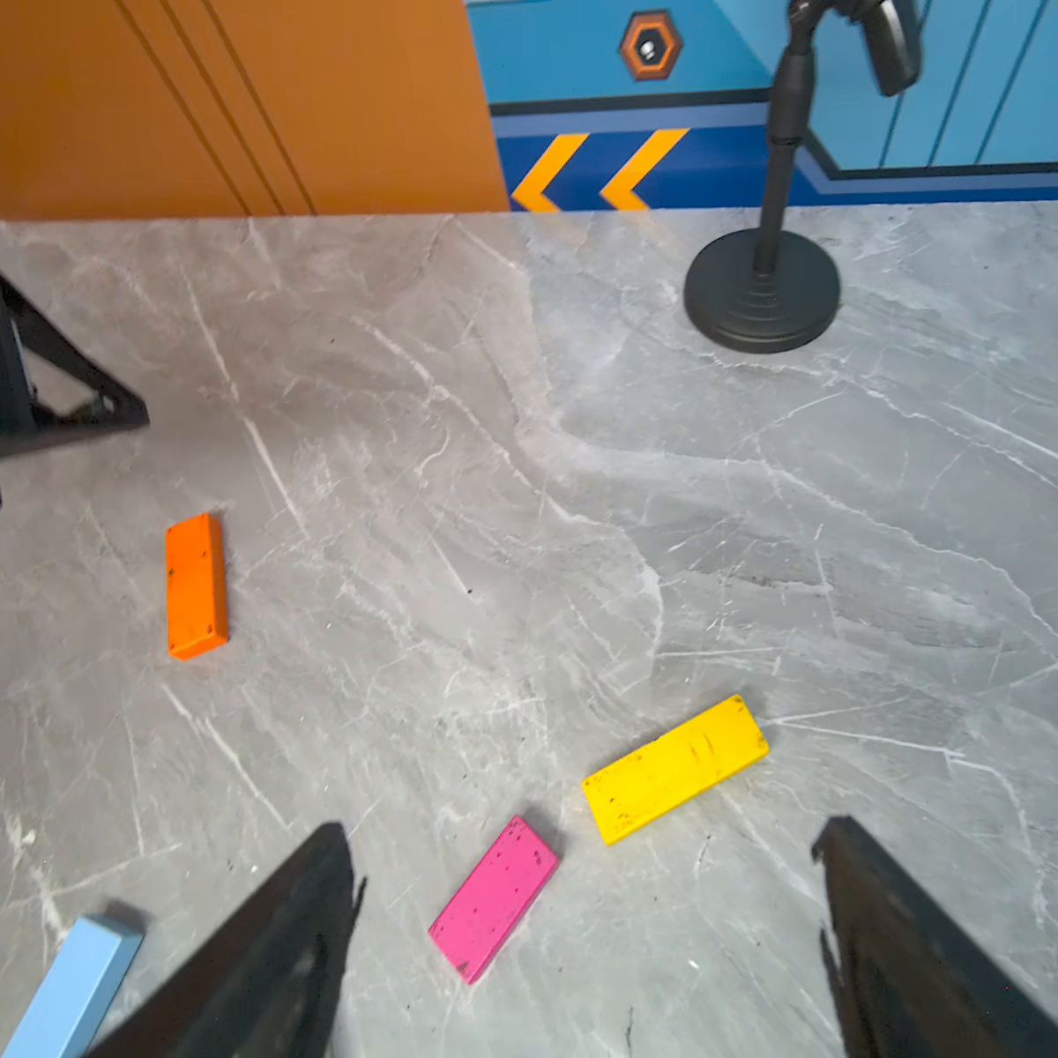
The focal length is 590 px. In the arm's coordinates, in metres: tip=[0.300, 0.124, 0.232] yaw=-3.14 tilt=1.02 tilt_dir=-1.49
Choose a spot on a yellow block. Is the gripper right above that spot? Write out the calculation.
Yellow block: pixel (675, 769)
Going straight down, the gripper lands at: (651, 890)
Gap right in the image ≈ 0.015 m
Gap up in the image ≈ 0.048 m
Image right, in the arm's axes = (cos(yaw), sin(yaw)) = (cos(-3.14), sin(-3.14)) = (-1.000, -0.002)
Image up, in the arm's axes = (-sin(yaw), cos(yaw)) = (0.002, -1.000)
Move = gap right · image right + gap up · image up = 0.015 · (-1.000, -0.002) + 0.048 · (0.002, -1.000) = (-0.015, -0.048) m
Goal = tip + move = (0.300, 0.124) + (-0.015, -0.048) = (0.285, 0.076) m
Length of the move = √((-0.015)² + (-0.048)²) = 0.050 m
Lined up (within 0.02 m)? 0.050 ≥ 0.02, so no
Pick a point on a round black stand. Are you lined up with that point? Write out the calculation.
Round black stand: pixel (761, 288)
Going straight down, the gripper lands at: (651, 890)
Gap right in the image ≈ 0.098 m
Gap up in the image ≈ 0.358 m
Image right, in the arm's axes = (cos(yaw), sin(yaw)) = (cos(-3.14), sin(-3.14)) = (-1.000, -0.002)
Image up, in the arm's axes = (-sin(yaw), cos(yaw)) = (0.002, -1.000)
Move = gap right · image right + gap up · image up = 0.098 · (-1.000, -0.002) + 0.358 · (0.002, -1.000) = (-0.097, -0.358) m
Goal = tip + move = (0.300, 0.124) + (-0.097, -0.358) = (0.203, -0.234) m
Length of the move = √((-0.097)² + (-0.358)²) = 0.371 m
Lined up (within 0.02 m)? 0.371 ≥ 0.02, so no
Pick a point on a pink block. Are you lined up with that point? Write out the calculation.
Pink block: pixel (496, 899)
Going straight down, the gripper lands at: (651, 890)
Gap right in the image ≈ -0.070 m
Gap up in the image ≈ -0.004 m
Image right, in the arm's axes = (cos(yaw), sin(yaw)) = (cos(-3.14), sin(-3.14)) = (-1.000, -0.002)
Image up, in the arm's axes = (-sin(yaw), cos(yaw)) = (0.002, -1.000)
Move = gap right · image right + gap up · image up = -0.070 · (-1.000, -0.002) + (-0.004) · (0.002, -1.000) = (0.070, 0.004) m
Goal = tip + move = (0.300, 0.124) + (0.070, 0.004) = (0.370, 0.128) m
Length of the move = √(0.070² + 0.004²) = 0.070 m
Lined up (within 0.02 m)? 0.070 ≥ 0.02, so no
